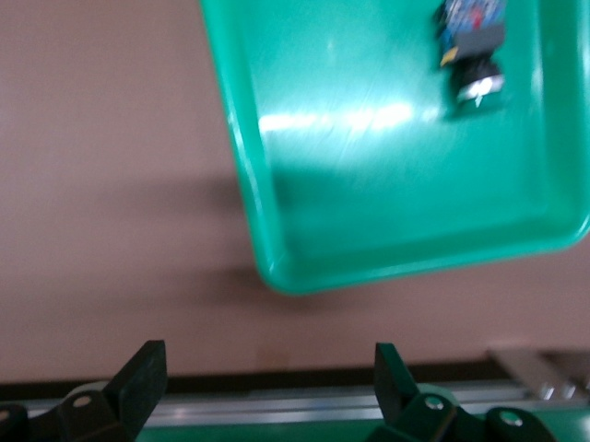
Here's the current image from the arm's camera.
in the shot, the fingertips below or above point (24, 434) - above
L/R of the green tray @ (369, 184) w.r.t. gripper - right
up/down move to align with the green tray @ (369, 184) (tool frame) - up 7.5 cm
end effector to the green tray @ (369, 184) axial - 12.7 cm
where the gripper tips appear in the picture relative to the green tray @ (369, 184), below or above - below
